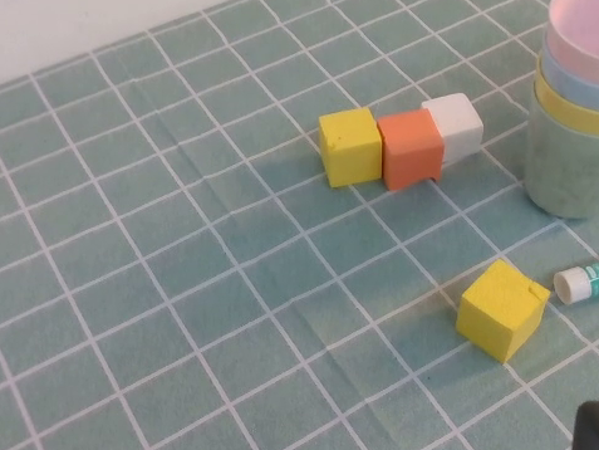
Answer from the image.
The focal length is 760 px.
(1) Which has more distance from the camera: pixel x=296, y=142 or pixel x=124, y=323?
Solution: Pixel x=296, y=142.
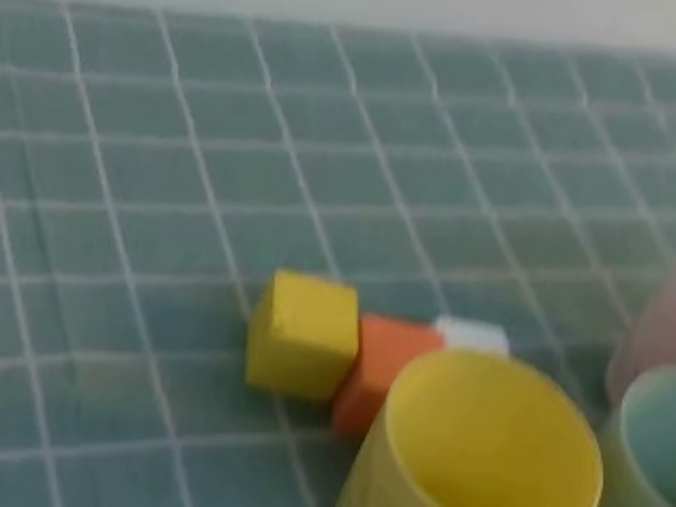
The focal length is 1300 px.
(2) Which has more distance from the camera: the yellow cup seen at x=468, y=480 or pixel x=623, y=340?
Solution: Pixel x=623, y=340.
